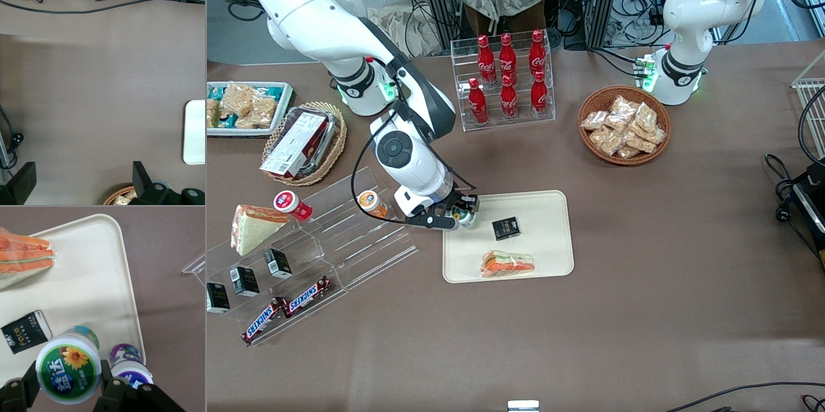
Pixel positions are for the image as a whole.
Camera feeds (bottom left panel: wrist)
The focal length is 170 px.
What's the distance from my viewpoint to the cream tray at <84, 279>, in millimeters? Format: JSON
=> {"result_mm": 269}
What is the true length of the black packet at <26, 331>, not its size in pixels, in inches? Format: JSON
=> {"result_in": 2.9}
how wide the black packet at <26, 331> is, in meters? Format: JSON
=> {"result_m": 0.050}
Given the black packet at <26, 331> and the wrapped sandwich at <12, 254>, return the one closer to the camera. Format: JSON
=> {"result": "wrapped sandwich"}
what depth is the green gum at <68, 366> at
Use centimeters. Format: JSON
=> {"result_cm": 13.0}
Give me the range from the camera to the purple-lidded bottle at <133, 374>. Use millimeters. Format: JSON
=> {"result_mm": 198}
